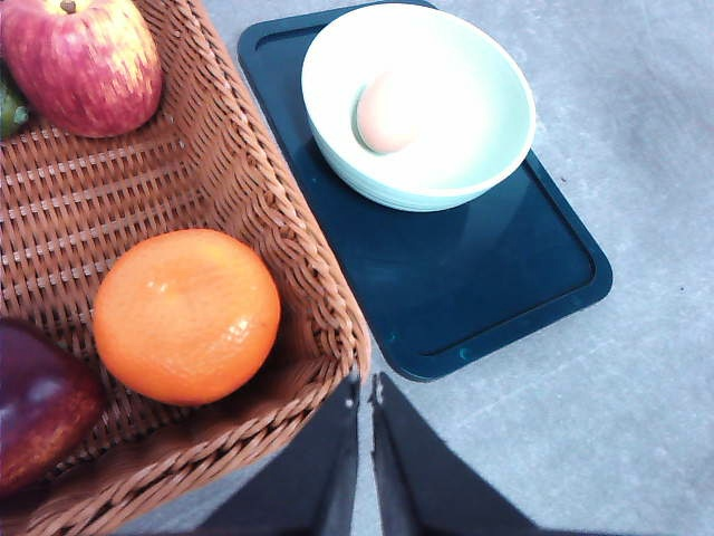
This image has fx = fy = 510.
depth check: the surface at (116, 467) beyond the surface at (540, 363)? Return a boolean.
false
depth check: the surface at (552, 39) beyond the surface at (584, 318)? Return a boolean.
true
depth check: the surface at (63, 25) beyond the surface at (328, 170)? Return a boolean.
false
